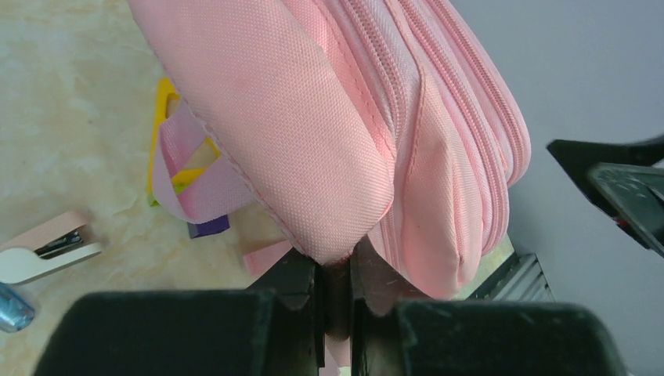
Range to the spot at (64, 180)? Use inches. 11.7 inches
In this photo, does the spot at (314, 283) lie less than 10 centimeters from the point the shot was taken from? yep
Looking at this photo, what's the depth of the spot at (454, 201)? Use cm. 13.0 centimeters
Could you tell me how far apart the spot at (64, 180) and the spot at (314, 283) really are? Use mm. 322 millimeters
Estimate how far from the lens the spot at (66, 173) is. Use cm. 30.1 centimeters
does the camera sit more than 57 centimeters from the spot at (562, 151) nope
